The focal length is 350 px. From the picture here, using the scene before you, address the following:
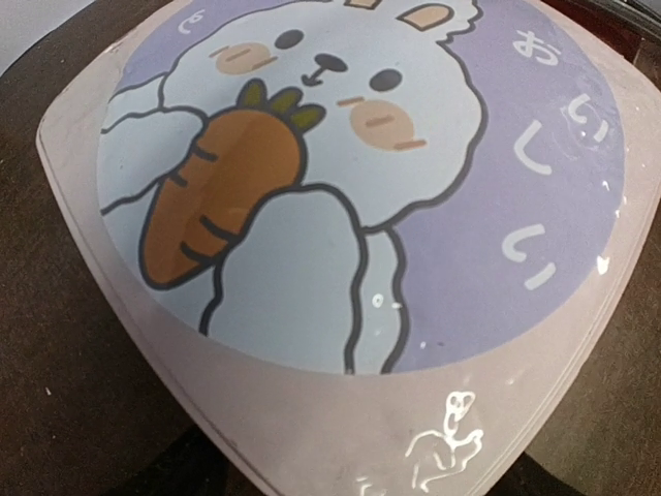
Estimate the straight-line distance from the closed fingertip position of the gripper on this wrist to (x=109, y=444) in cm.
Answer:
10.0

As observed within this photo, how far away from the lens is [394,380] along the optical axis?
2.38 inches

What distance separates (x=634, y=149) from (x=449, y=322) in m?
0.081

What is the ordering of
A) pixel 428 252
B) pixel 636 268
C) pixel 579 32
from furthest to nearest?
pixel 636 268, pixel 579 32, pixel 428 252

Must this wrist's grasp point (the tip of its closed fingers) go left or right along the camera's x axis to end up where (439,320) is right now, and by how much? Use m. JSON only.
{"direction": "right", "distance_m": 0.018}

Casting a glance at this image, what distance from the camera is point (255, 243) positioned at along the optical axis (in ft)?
0.223

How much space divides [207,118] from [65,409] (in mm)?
141

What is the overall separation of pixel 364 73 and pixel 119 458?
162mm

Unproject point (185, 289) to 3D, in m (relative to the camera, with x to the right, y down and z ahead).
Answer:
(-0.032, 0.006, 0.066)

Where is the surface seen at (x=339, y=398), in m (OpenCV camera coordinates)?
(0.000, 0.025, 0.060)

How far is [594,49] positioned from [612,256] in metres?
0.083

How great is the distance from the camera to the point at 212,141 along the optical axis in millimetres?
75

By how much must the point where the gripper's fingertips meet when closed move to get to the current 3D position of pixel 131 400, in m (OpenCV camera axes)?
(-0.085, 0.004, 0.023)

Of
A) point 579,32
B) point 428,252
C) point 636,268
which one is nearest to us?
point 428,252

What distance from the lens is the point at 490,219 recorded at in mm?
68

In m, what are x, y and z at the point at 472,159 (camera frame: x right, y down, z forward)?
(0.030, -0.022, 0.072)

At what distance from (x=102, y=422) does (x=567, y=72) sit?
0.698 ft

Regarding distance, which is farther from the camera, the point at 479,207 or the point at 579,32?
the point at 579,32

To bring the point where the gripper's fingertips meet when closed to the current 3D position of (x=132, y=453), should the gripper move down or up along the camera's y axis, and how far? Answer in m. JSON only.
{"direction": "down", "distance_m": 0.025}

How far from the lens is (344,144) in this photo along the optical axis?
0.073m

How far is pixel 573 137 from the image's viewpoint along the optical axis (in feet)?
0.242

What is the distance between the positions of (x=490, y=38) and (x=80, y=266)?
0.195m

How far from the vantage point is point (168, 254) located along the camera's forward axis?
0.224ft

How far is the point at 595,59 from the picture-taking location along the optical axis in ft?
0.277

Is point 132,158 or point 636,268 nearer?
point 132,158

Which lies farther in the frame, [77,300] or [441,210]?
[77,300]

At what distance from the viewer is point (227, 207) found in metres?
0.070
